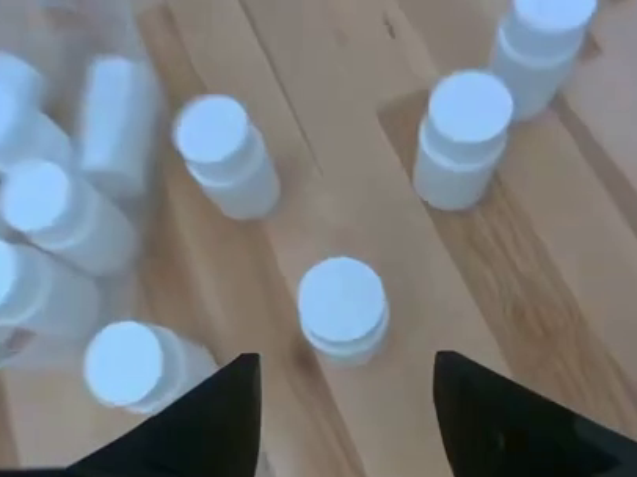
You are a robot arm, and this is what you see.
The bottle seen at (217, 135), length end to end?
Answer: about 7.1 centimetres
